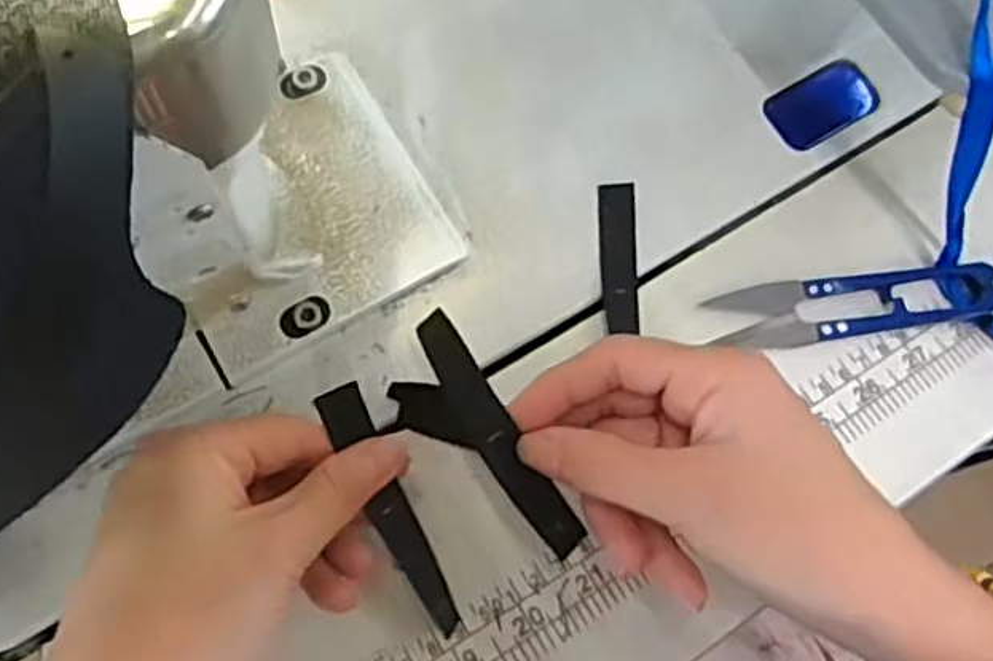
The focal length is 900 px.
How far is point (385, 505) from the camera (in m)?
0.284
